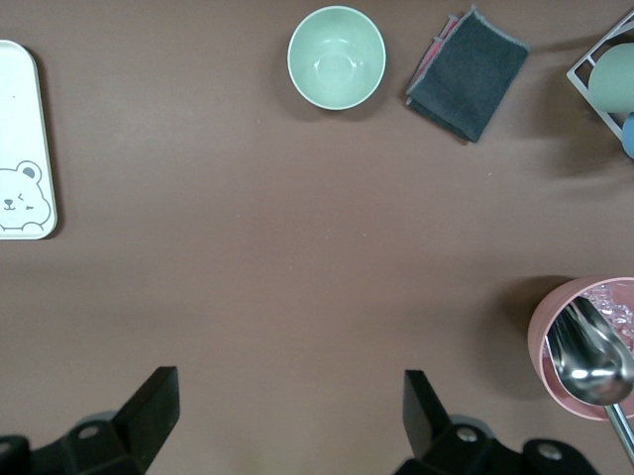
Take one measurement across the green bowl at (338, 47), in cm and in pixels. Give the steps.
Real span ≈ 12.2 cm
Opposite edges: (287, 57), (385, 57)
Apparent span = 385 - 287 = 98 px
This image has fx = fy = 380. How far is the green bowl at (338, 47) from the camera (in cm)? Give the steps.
Distance = focal length · real span / apparent span = 380 · 12.2 / 98 = 47.3 cm
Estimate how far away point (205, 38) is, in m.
0.510
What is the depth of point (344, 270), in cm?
56.2
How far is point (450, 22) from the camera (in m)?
0.501
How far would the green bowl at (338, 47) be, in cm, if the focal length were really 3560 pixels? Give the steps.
Distance = focal length · real span / apparent span = 3560 · 12.2 / 98 = 443.2 cm
